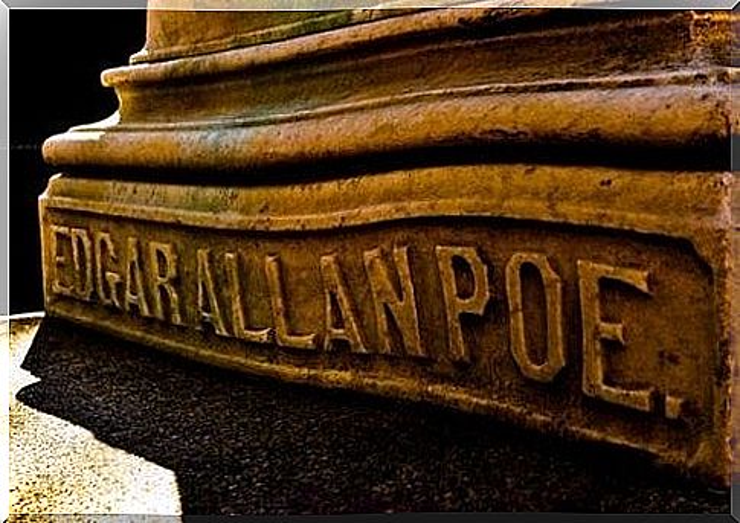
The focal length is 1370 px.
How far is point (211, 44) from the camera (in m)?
1.63
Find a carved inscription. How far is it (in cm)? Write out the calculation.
Location: (348, 316)
Endpoints: (51, 266), (682, 398)
Span in pixels = √((682 − 51)² + (398 − 266)²) = 645 px
Physical span ≈ 65.0 cm
Depth = focal length × physical span ÷ span in pixels = 1370 × 65.0 ÷ 645 = 138.1 cm
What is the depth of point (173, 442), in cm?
129.8
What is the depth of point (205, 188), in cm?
155.9
